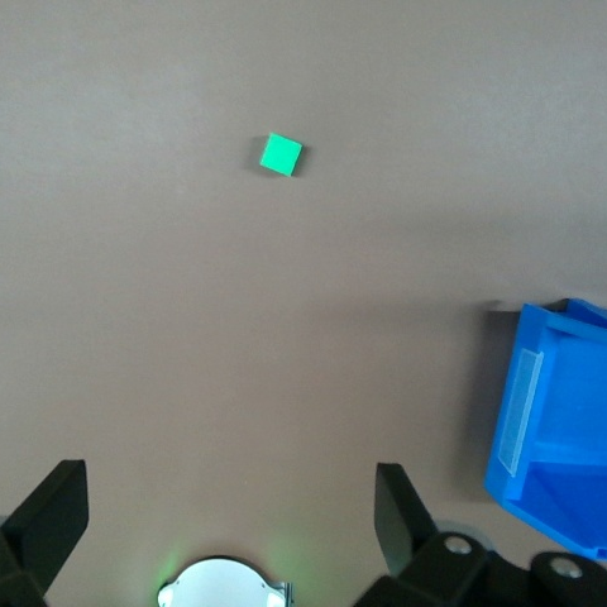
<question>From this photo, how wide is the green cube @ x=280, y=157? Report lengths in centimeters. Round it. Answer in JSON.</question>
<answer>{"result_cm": 4}</answer>
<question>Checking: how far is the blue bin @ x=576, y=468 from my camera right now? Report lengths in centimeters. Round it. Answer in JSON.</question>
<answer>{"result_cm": 62}</answer>
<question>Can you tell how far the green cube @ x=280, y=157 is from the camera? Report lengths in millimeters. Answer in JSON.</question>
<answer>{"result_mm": 536}</answer>
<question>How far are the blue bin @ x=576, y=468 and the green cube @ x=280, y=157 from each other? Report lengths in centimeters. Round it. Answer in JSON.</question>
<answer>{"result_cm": 54}</answer>
